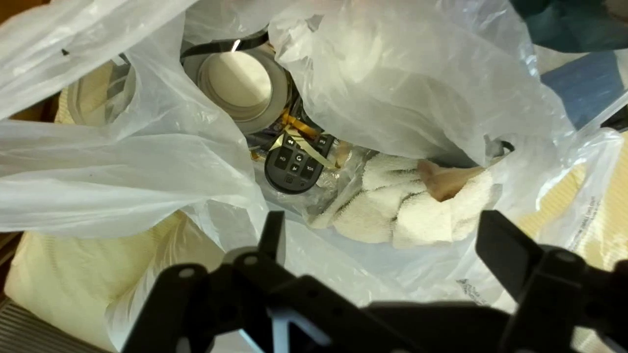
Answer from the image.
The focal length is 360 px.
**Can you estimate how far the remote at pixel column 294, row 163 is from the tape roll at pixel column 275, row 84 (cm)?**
roughly 7.4 centimeters

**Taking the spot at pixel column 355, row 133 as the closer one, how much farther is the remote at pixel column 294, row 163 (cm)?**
roughly 6.0 centimeters

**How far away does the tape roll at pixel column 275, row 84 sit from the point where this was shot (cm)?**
roughly 28.4 centimeters

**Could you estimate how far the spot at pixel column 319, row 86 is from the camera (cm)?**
roughly 23.6 centimeters

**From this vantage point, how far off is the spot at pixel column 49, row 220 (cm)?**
roughly 16.8 centimeters

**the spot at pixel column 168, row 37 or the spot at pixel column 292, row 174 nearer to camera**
the spot at pixel column 168, row 37

